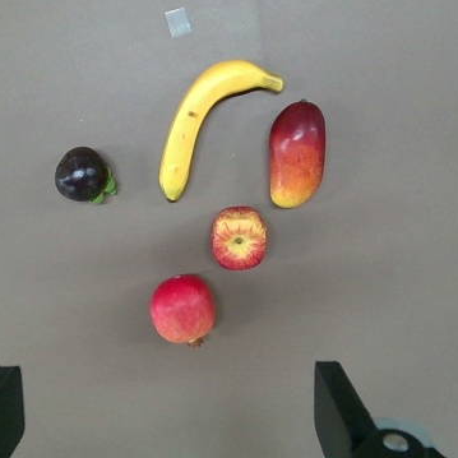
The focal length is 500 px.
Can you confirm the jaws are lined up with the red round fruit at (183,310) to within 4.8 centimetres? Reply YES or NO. NO.
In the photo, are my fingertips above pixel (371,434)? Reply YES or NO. YES.
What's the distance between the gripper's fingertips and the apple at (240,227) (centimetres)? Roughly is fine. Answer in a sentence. Measured from the fingertips, the apple at (240,227) is 39 centimetres away.
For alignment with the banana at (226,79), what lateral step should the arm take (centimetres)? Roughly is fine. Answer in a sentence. The off-center distance of the banana at (226,79) from the gripper centerline is 4 centimetres right.
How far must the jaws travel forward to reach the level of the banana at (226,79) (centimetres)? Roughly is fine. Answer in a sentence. Projected onto the approach axis, the distance from the fingertips to the banana at (226,79) comes to 40 centimetres.
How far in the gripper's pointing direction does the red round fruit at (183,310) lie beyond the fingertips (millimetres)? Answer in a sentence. Looking down the gripper's axis, the fingertips are behind the red round fruit at (183,310) by 389 millimetres.
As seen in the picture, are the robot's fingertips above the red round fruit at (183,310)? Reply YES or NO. NO.
